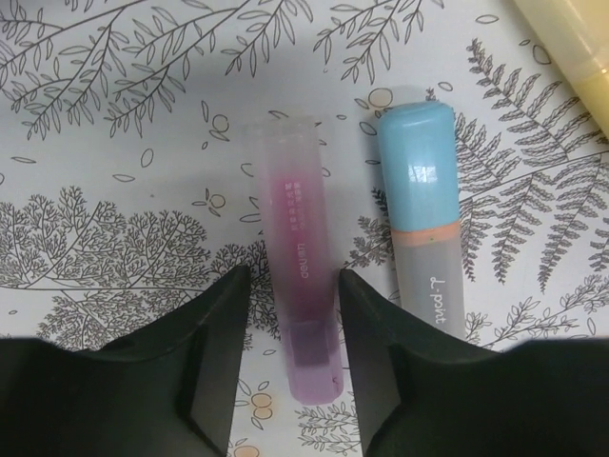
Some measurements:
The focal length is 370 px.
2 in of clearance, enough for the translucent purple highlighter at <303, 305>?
Yes.
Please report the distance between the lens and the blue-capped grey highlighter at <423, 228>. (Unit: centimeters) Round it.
Approx. 13 cm.
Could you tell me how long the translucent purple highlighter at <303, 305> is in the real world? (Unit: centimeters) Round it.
Approx. 12 cm.
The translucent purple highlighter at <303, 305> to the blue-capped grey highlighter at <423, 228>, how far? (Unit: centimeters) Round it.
Approx. 5 cm.
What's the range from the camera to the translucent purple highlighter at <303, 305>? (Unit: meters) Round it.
Approx. 0.14 m.
